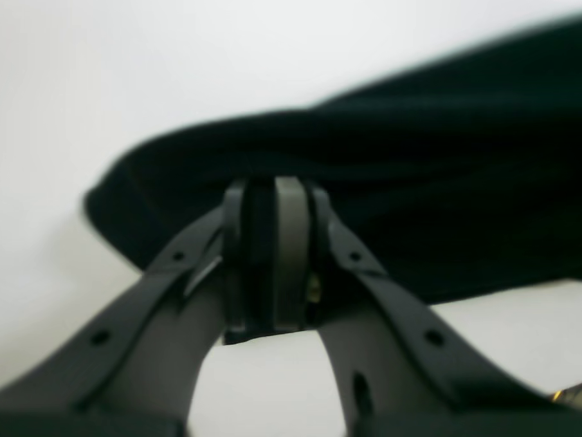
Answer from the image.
Estimate how far from the lens the surface at <531, 223> is.
[a] 31.4 centimetres
[b] 17.7 centimetres
[c] 10.0 centimetres
[b]

What is the distance between the surface at <524, 51> and the surface at <49, 287>, measured point to point?
[a] 53.0 centimetres
[b] 31.7 centimetres
[c] 19.0 centimetres
[b]

How distant is the surface at <406, 61> from the surface at <474, 80>?
[a] 5.2 centimetres
[b] 3.5 centimetres
[c] 7.7 centimetres
[b]

Between the surface at <406, 61> and the surface at <49, 287>, which is further from where the shot was taken?
[a] the surface at <49, 287>
[b] the surface at <406, 61>
[a]

What's the distance from my viewpoint to the surface at <60, 336>?
[a] 23.6 centimetres
[b] 7.2 centimetres
[c] 13.0 centimetres
[d] 42.9 centimetres
[a]

What is the depth value of the surface at <524, 51>?
[a] 17.8 centimetres
[b] 27.8 centimetres
[a]

is the surface at <291, 102> further away than 8.2 centimetres from cam
[a] Yes
[b] No
[a]

How far does the camera sit from the surface at <474, 80>?
[a] 9.3 centimetres
[b] 18.0 centimetres
[b]

